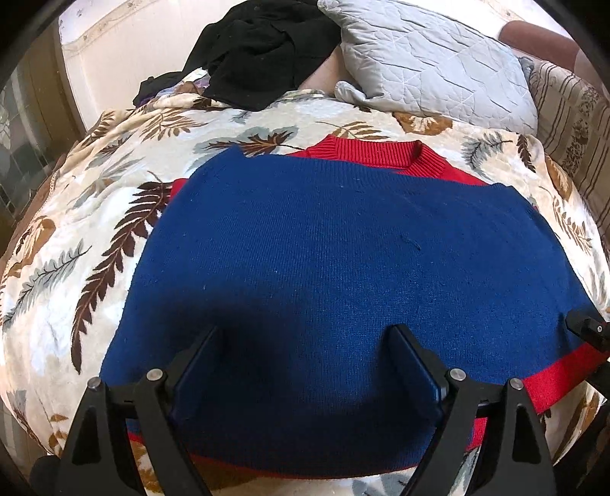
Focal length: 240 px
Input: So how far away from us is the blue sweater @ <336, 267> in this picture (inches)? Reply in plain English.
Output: Maybe 5.0 in.
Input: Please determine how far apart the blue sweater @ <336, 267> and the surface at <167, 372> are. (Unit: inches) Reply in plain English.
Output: Best guess: 3.8 in.
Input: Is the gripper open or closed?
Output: The gripper is open, with its fingers apart.
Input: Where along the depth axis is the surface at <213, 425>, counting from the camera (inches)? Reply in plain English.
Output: Roughly 3.4 in.
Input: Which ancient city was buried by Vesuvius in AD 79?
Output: Pompeii
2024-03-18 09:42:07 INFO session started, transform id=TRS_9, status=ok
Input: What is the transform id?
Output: TRS_9
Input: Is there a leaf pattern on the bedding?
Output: Yes, the bedding has a leaf pattern.
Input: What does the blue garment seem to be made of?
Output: Knitted fabric
